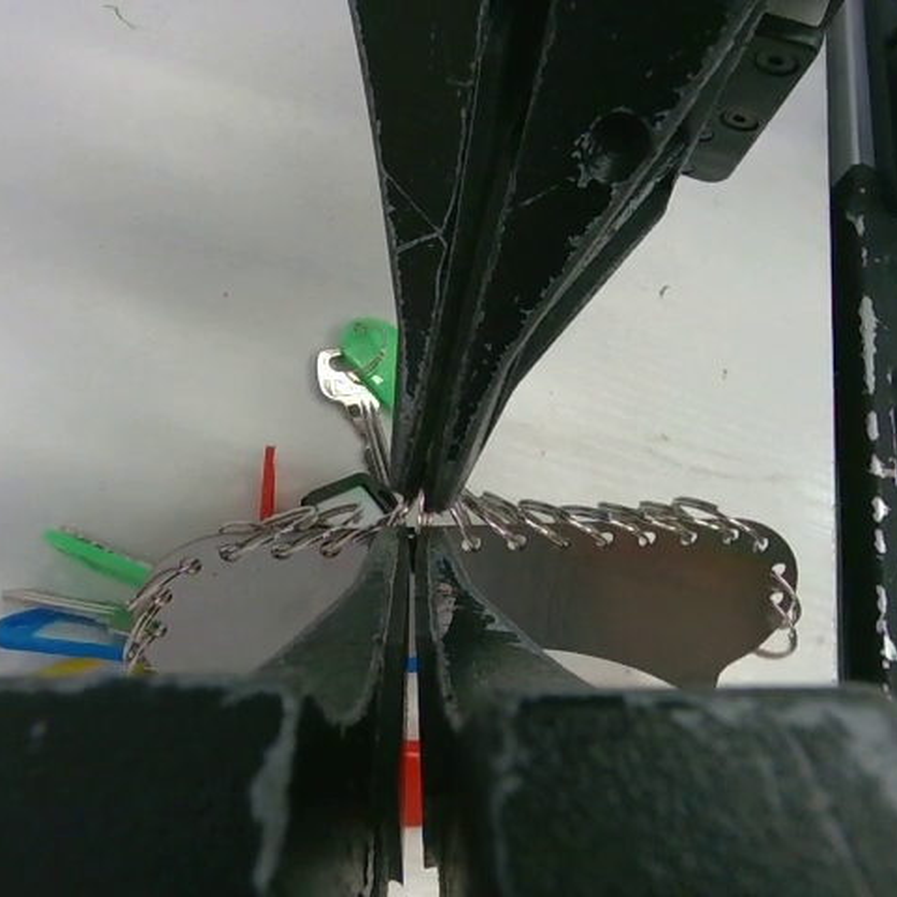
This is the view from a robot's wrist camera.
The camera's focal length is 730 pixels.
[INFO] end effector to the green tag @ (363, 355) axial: 0.098 meters.
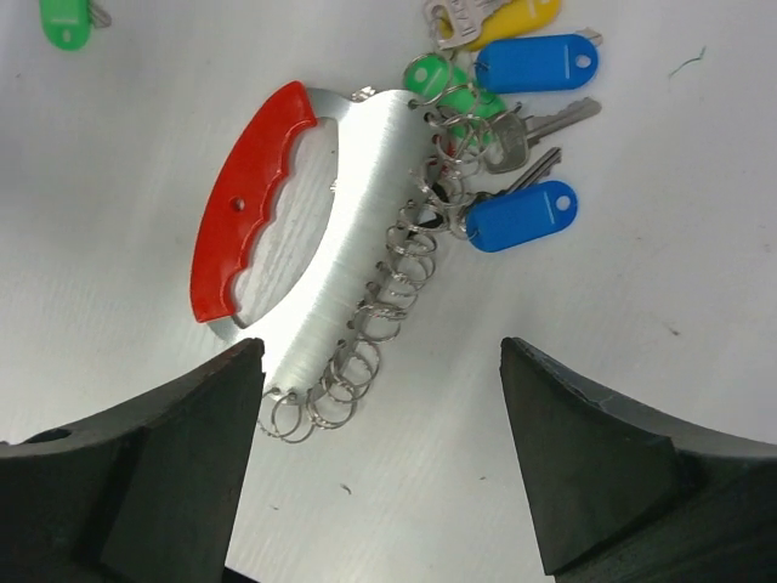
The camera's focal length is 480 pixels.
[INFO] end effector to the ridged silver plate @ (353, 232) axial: 0.074 meters.
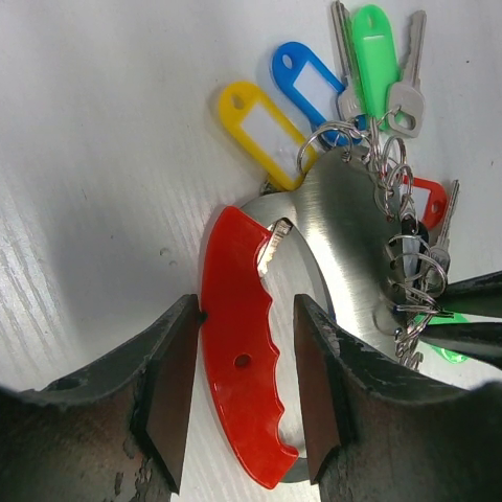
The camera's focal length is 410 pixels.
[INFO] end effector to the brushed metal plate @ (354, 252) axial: 0.023 meters.
